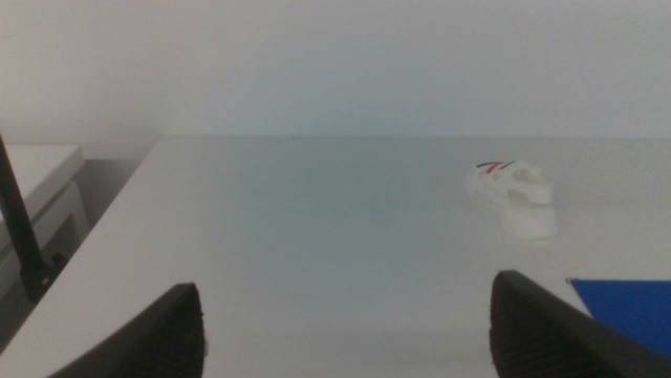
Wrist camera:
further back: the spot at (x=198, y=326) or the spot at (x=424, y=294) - The spot at (x=424, y=294)
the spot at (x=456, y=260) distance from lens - 16 inches
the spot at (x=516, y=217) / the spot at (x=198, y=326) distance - 15 inches
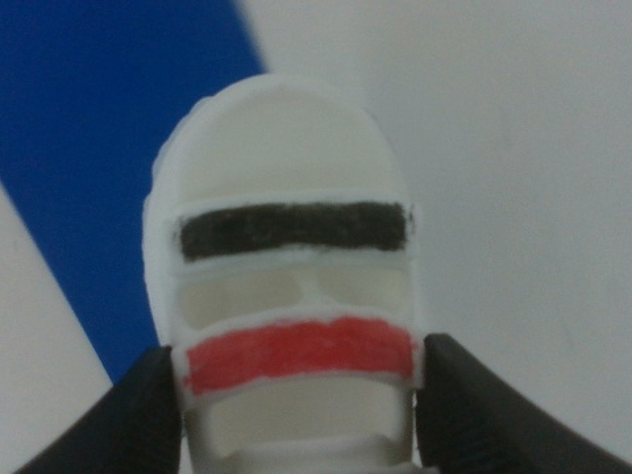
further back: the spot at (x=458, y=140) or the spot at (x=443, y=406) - The spot at (x=458, y=140)
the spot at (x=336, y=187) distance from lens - 4 inches
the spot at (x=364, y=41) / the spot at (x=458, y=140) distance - 2 inches
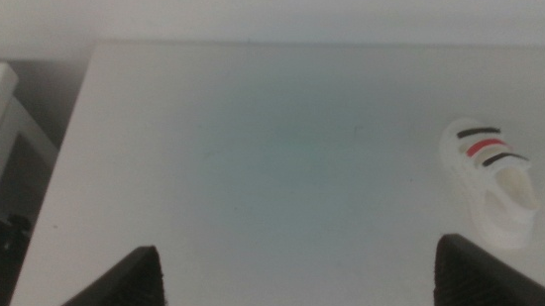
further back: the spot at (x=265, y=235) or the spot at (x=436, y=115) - The spot at (x=436, y=115)
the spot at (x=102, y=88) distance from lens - 20 inches
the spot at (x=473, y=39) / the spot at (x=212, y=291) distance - 15 inches
